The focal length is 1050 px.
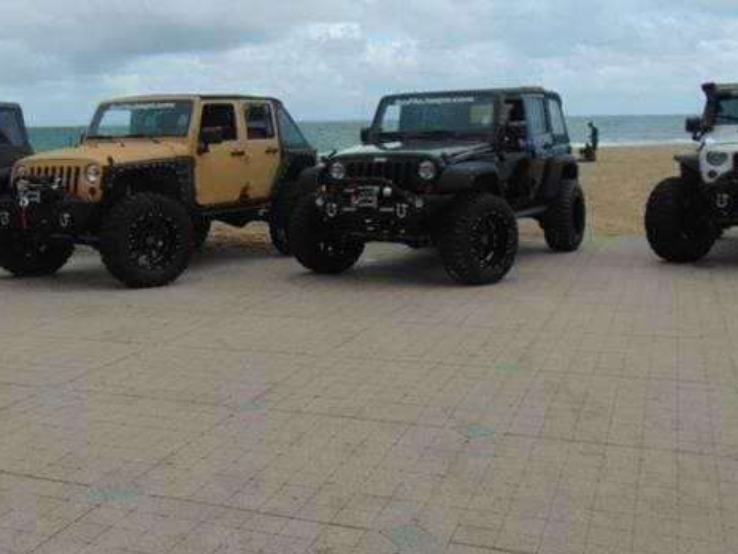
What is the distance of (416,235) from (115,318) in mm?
2985

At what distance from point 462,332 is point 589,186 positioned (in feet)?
46.7

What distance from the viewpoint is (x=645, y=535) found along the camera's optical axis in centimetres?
395

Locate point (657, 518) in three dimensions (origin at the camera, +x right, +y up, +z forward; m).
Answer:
(1.09, -0.91, 4.12)

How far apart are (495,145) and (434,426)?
5.75 m

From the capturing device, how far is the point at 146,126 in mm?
10955

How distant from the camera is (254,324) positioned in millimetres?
7971

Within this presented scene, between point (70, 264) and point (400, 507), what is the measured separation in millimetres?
8406

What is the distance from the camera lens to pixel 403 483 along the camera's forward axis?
4.47 m

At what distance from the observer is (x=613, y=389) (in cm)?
601

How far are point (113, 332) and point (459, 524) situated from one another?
170 inches

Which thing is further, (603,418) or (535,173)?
(535,173)

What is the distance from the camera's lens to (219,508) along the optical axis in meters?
4.16

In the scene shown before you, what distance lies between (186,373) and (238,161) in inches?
205

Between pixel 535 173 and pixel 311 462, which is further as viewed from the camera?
pixel 535 173

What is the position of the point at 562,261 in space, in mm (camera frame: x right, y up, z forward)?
(2095, 180, 11564)

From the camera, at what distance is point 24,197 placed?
9.74m

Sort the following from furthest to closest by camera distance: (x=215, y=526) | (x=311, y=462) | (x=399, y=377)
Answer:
(x=399, y=377) → (x=311, y=462) → (x=215, y=526)

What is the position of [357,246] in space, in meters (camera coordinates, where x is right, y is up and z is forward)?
(-0.12, 0.32, 10.97)

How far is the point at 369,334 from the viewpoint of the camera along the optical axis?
7.60 m

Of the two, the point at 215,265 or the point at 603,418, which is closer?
the point at 603,418

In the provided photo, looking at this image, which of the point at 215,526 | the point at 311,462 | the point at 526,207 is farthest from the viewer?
the point at 526,207

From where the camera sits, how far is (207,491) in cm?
435
